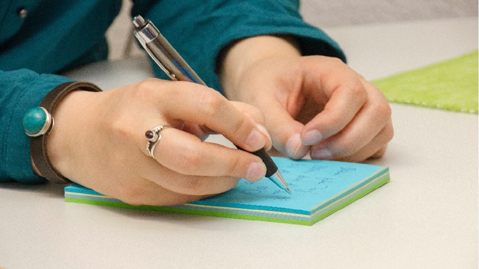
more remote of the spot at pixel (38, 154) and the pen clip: the spot at pixel (38, 154)
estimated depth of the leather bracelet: 48.7 cm
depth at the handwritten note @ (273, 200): 44.6 cm
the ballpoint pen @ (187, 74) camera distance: 44.6 cm
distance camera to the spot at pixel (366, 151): 53.2 cm
